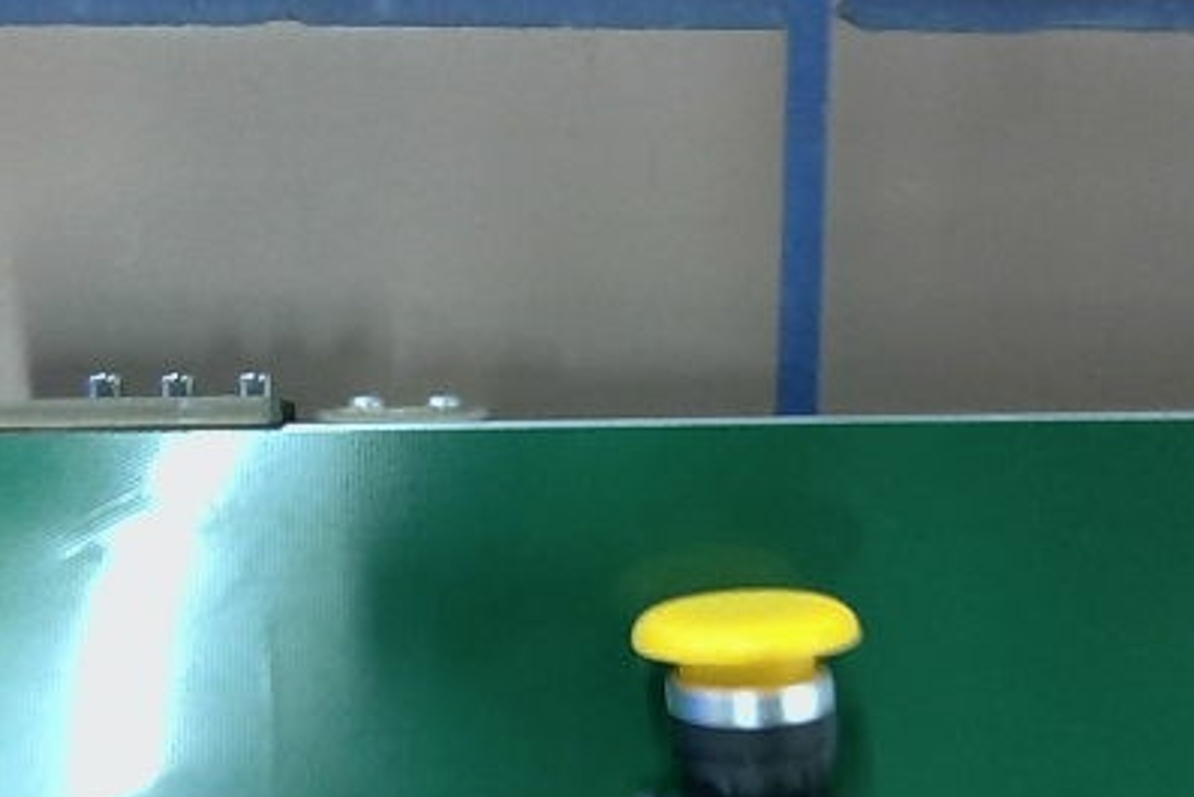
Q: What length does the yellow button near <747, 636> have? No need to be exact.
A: 4 centimeters
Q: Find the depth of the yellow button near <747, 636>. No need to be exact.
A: 26 centimeters
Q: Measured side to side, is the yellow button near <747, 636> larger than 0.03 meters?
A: nope
